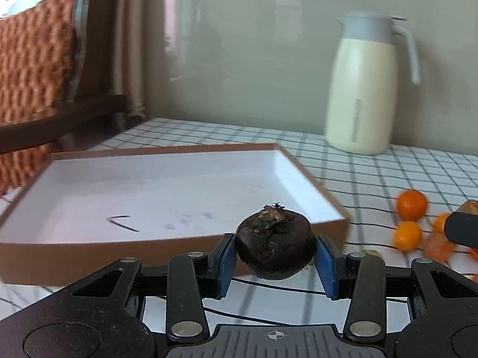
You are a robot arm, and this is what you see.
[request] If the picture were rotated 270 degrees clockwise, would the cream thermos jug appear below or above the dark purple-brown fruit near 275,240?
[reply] above
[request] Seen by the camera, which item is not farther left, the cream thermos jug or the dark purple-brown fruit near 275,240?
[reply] the cream thermos jug
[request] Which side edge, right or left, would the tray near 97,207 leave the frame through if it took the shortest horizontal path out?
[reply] left
